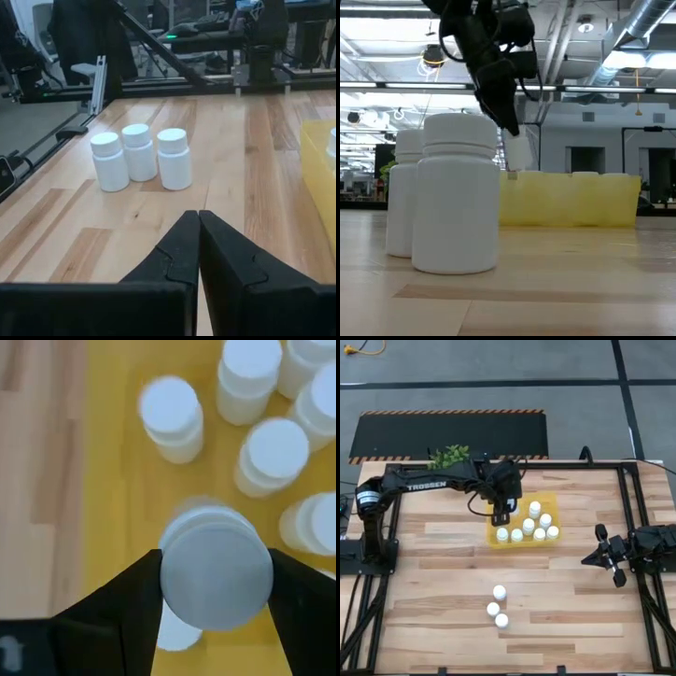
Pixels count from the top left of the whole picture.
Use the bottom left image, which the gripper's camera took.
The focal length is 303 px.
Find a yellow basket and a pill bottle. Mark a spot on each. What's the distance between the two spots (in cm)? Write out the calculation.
Yellow basket: pixel (113, 480), depth ≈ 25.4 cm
Pill bottle: pixel (214, 573), depth ≈ 9.3 cm
Difference across the image ≈ 8.5 cm
Depth difference = 25.4 - 9.3 = 16.1 cm
Total distance = sqrt(difference across the image^2 + depth difference^2) = sqrt(8.5^2 + 16.1^2) = 18.2 cm
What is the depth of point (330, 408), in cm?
17.3
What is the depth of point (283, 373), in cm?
22.5
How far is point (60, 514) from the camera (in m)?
0.255
